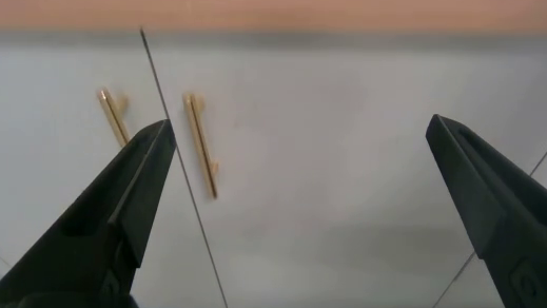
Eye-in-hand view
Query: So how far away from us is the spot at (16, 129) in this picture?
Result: Approx. 351 millimeters.
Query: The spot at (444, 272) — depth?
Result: Approx. 533 millimeters.
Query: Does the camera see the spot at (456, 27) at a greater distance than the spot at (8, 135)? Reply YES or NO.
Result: NO.
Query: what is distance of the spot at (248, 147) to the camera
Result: Approx. 347 millimeters.
